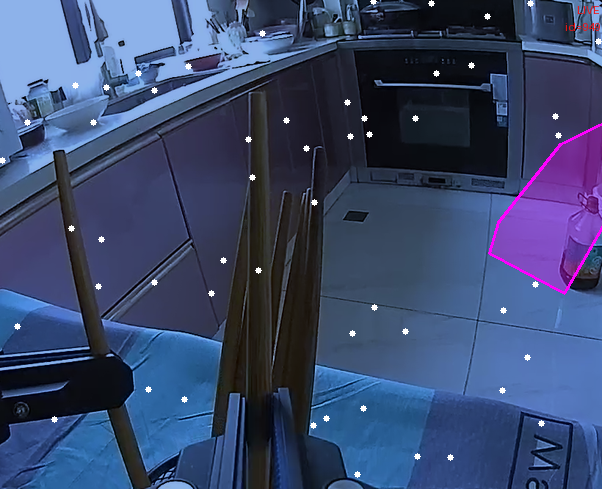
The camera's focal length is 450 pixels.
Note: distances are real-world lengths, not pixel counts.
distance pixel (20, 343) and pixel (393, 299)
1.34m
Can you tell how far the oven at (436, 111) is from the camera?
About 2.11m.
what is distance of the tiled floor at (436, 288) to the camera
1.60m.
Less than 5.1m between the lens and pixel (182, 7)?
yep
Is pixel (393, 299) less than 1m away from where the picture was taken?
nope
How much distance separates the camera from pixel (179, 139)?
I'd estimate 1.14m.
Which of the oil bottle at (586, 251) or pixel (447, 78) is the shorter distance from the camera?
The oil bottle at (586, 251), I think.
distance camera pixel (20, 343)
Roughly 0.40m.
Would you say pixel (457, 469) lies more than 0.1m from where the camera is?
yep
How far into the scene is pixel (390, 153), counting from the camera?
Pixel (390, 153) sits about 2.33m away.
